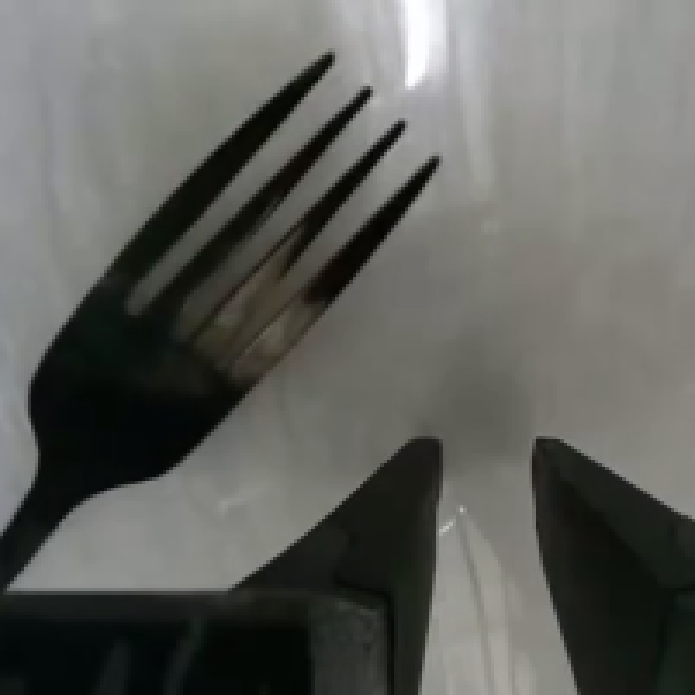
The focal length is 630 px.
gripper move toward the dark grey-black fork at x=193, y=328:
42 millimeters to the left / 29 millimeters up / 14 millimeters back
